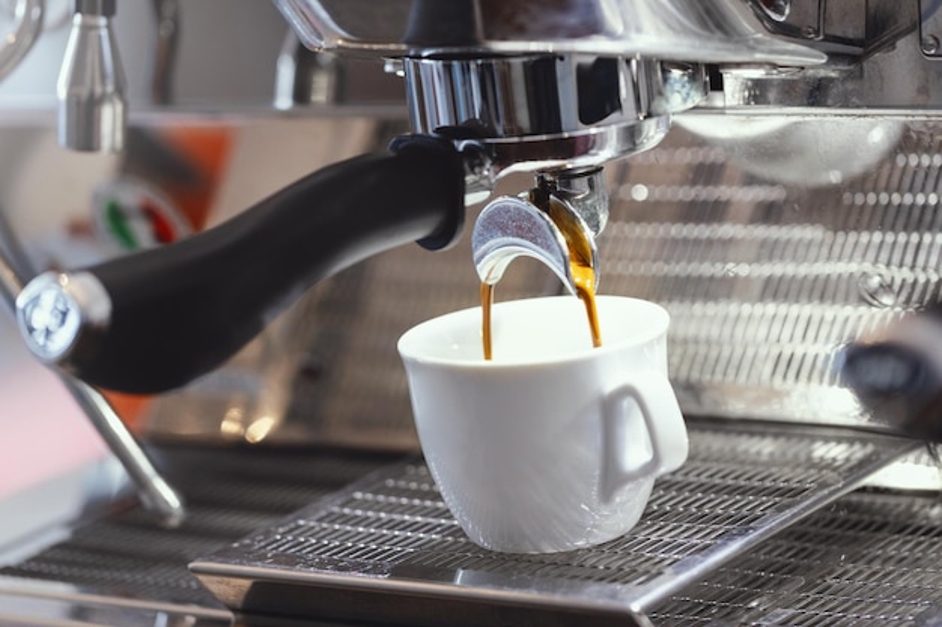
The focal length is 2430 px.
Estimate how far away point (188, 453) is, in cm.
95.0
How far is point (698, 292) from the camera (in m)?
0.849
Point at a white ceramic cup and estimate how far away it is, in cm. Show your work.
Location: (546, 420)
Edges: (414, 405), (685, 435)
Apparent size = sqrt((685 - 414)^2 + (435 - 405)^2) = 273 px
Actual size ≈ 8.0 cm
Distance from the camera = focal length * actual size / apparent size = 2430 * 8.0 / 273 = 71.2 cm
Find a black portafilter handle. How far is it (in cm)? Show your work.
Location: (240, 271)
Edges: (41, 358), (462, 169)
Apparent size = sqrt((462 - 41)^2 + (358 - 169)^2) = 461 px
Actual size ≈ 11.7 cm
Distance from the camera = focal length * actual size / apparent size = 2430 * 11.7 / 461 = 61.7 cm
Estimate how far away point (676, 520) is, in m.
0.741
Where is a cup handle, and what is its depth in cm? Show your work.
Location: (656, 432)
Edges: (607, 501), (661, 375)
Apparent size = sqrt((661 - 607)^2 + (501 - 375)^2) = 137 px
Actual size ≈ 4.0 cm
Distance from the camera = focal length * actual size / apparent size = 2430 * 4.0 / 137 = 70.9 cm
